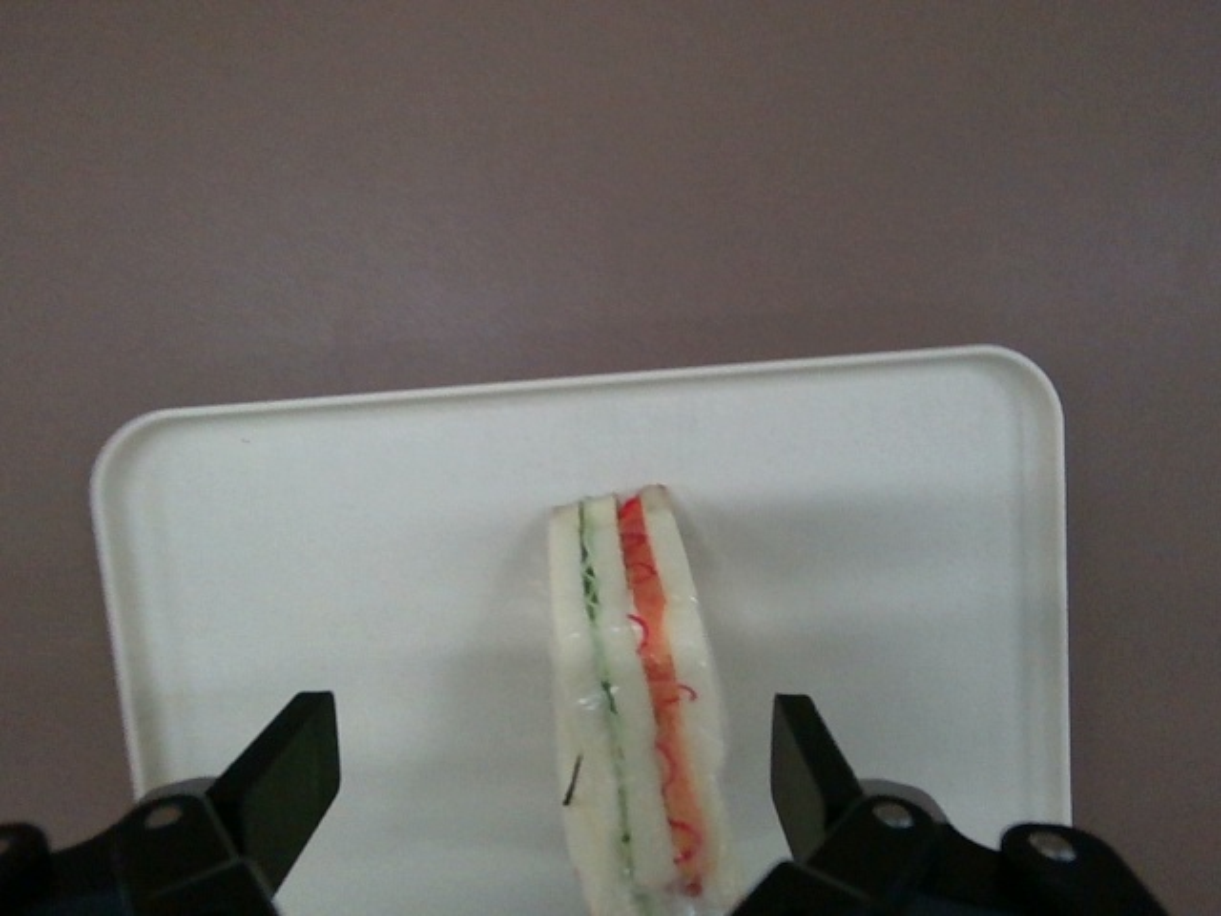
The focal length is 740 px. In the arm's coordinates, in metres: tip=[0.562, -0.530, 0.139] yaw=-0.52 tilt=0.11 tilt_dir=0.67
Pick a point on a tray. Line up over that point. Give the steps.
Tray: at (346, 544)
Where the gripper would land: (567, 608)
Error right in the image ≈ -0.089 m
Error up in the image ≈ 0.015 m
Image right, in the arm's axes = (cos(yaw), sin(yaw)) = (cos(-0.52), sin(-0.52)) = (0.868, -0.497)
Image up, in the arm's axes = (-sin(yaw), cos(yaw)) = (0.497, 0.868)
Move = error right * image right + error up * image up = -0.089 * (0.868, -0.497) + 0.015 * (0.497, 0.868) = (-0.070, 0.057) m
Goal = tip + move = (0.562, -0.530) + (-0.070, 0.057) = (0.492, -0.473) m
Distance to move = sqrt((-0.070)^2 + 0.057^2) = 0.090 m
Lined up before moving (within 0.02 m)? 0.090 >= 0.02, so no
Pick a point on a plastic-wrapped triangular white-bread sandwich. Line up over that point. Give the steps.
Plastic-wrapped triangular white-bread sandwich: at (638, 705)
Where the gripper would land: (567, 608)
Error right in the image ≈ 0.022 m
Error up in the image ≈ -0.025 m
Image right, in the arm's axes = (cos(yaw), sin(yaw)) = (cos(-0.52), sin(-0.52)) = (0.868, -0.497)
Image up, in the arm's axes = (-sin(yaw), cos(yaw)) = (0.497, 0.868)
Move = error right * image right + error up * image up = 0.022 * (0.868, -0.497) + (-0.025) * (0.497, 0.868) = (0.007, -0.033) m
Goal = tip + move = (0.562, -0.530) + (0.007, -0.033) = (0.569, -0.563) m
Distance to move = sqrt(0.007^2 + (-0.033)^2) = 0.034 m
Lined up before moving (within 0.02 m)? 0.034 >= 0.02, so no
